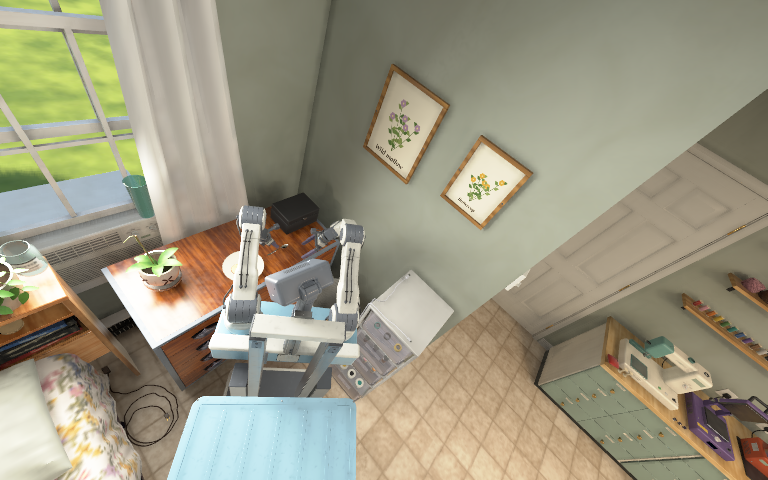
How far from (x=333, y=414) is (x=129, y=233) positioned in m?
1.320

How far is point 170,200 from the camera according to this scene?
128.6 centimetres

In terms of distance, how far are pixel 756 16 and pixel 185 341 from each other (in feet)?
7.011

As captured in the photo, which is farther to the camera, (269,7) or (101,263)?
(101,263)

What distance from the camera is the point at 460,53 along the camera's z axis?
3.511ft

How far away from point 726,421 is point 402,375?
247.1 cm

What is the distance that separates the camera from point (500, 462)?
2106 mm

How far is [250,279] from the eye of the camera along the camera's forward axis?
980 mm

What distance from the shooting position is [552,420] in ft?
8.132

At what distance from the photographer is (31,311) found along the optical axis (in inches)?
36.48

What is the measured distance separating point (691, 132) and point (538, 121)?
1.309 ft

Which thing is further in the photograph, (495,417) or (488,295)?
(495,417)

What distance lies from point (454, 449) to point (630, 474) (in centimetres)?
170.1

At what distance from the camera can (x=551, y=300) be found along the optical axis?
272.6cm

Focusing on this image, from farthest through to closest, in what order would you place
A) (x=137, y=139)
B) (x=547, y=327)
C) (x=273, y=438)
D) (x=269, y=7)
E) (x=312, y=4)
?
(x=547, y=327), (x=312, y=4), (x=269, y=7), (x=137, y=139), (x=273, y=438)

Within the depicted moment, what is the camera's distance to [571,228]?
107.9 cm

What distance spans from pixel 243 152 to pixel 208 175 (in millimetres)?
284

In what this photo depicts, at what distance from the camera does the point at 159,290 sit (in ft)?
4.149

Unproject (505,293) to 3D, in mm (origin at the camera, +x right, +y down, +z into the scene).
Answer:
(1315, 579, 3015)

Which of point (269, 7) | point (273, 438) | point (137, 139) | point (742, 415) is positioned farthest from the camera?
point (742, 415)

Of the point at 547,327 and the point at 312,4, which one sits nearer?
the point at 312,4

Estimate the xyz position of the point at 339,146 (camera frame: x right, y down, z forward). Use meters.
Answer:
(-0.270, -0.567, 1.689)

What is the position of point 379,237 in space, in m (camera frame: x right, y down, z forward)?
(-0.029, -0.016, 1.802)
